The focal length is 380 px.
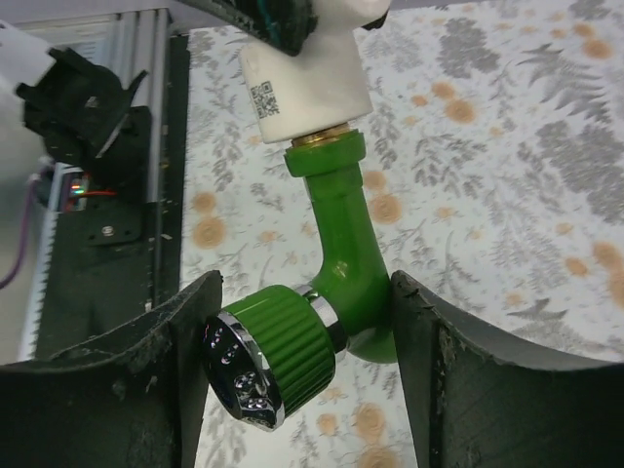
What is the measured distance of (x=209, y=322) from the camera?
4.46 inches

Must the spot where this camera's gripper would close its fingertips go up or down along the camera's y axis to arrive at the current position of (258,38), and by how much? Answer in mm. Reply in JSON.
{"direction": "up", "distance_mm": 69}

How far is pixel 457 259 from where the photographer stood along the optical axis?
0.409m

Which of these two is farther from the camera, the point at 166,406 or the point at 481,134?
the point at 481,134

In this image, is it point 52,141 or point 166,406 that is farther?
point 52,141

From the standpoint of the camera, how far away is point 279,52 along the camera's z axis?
0.104 m

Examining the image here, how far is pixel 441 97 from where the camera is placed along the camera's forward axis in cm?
50.8

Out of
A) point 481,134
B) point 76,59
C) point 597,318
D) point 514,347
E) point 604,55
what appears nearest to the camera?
point 514,347

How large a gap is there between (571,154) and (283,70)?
487mm

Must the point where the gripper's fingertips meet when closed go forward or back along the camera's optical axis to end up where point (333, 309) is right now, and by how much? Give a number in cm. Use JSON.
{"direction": "back", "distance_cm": 2.7}

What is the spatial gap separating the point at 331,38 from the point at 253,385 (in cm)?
9.6

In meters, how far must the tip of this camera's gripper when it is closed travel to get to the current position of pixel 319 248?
0.271

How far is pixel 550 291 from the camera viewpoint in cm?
39.1

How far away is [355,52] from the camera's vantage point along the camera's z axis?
0.111 m

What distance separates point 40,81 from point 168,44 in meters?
0.303

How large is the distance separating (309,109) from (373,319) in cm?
7.1

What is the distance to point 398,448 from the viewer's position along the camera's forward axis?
335 mm

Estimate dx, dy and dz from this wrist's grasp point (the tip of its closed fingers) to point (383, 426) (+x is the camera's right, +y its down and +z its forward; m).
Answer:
(0.068, 0.155, 0.193)

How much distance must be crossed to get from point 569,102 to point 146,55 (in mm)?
594

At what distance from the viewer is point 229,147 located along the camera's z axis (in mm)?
483

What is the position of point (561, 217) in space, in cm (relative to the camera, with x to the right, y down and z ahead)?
(28.3, -2.0, 42.7)

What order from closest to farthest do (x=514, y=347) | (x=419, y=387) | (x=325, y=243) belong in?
(x=514, y=347) → (x=419, y=387) → (x=325, y=243)

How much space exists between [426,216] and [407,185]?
4.5 cm

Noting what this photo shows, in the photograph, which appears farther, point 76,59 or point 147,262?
point 147,262

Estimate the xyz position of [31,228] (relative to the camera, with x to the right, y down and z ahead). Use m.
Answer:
(-0.322, -0.008, 0.437)

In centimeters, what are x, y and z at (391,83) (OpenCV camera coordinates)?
(11.1, -20.9, 52.2)

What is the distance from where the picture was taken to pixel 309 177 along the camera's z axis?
0.406 ft
